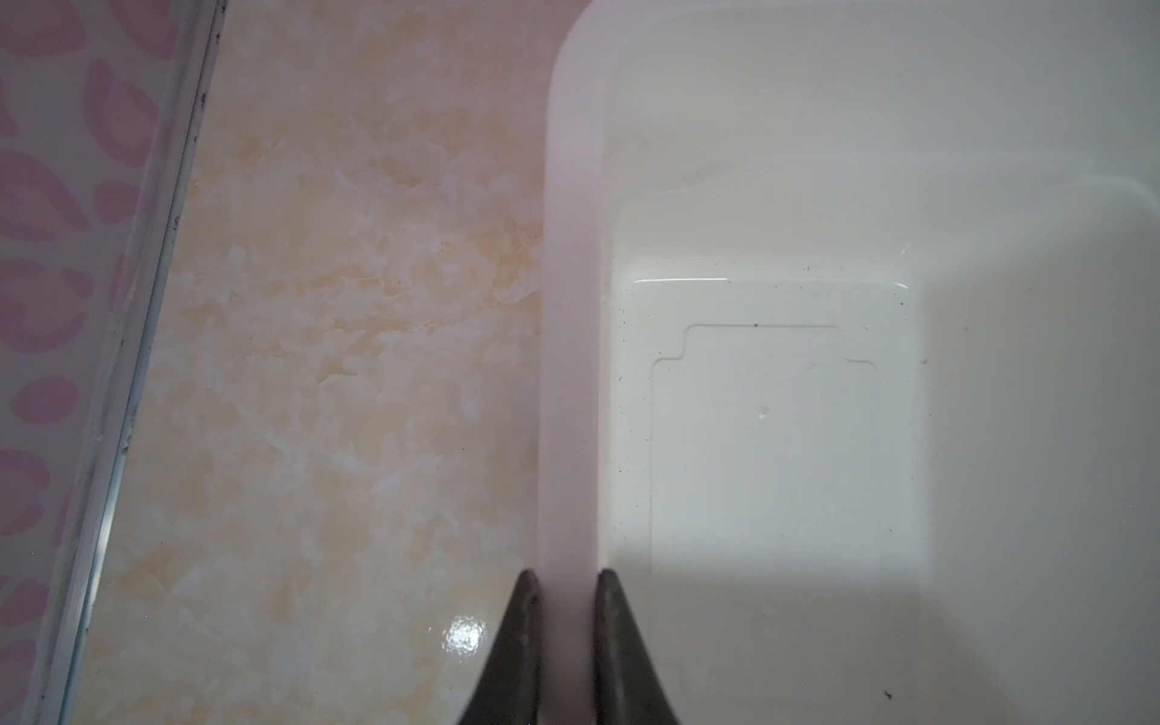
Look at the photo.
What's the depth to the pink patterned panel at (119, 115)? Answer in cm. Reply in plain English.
The depth of the pink patterned panel at (119, 115) is 31 cm.
